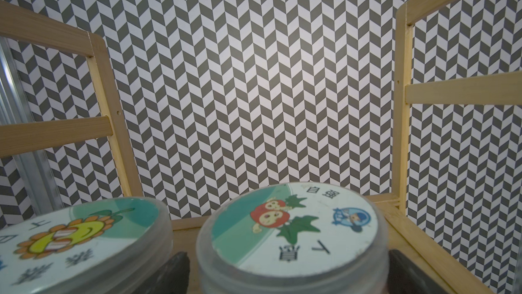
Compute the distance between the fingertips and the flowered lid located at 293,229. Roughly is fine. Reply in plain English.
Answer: The gap is 2 cm.
